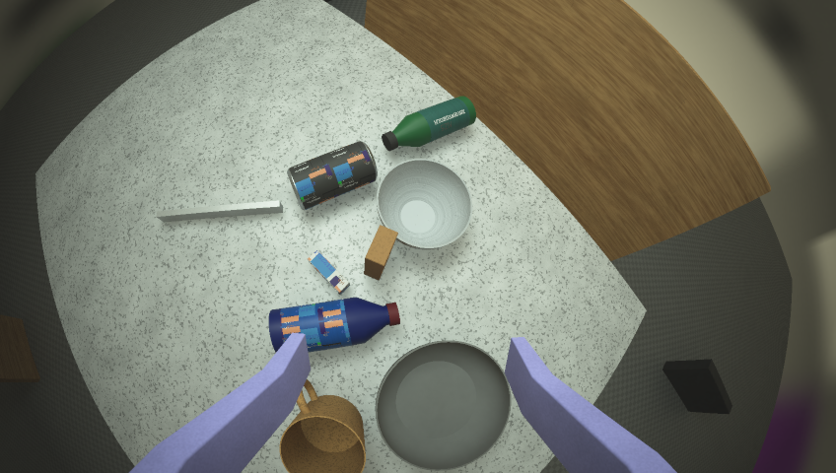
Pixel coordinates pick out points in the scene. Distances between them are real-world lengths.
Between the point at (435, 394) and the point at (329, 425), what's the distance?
154 mm.
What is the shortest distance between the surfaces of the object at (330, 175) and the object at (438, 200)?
18 mm.
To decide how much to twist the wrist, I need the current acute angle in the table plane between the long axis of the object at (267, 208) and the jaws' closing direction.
7 degrees.
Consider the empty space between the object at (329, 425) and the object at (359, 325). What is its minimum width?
31 mm.
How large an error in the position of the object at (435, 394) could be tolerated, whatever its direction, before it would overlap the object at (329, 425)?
18 mm.
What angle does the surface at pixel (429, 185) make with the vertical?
42 degrees.
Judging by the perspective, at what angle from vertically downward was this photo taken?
21 degrees.
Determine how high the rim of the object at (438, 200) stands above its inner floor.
59 mm.
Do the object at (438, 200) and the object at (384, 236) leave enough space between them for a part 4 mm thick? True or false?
True.
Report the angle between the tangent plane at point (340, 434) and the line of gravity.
90 degrees.
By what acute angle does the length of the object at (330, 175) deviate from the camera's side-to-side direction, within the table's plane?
28 degrees.
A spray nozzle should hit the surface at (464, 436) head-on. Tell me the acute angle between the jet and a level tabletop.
50 degrees.
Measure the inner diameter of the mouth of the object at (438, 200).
129 mm.
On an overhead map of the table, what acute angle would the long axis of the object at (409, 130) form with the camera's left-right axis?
34 degrees.
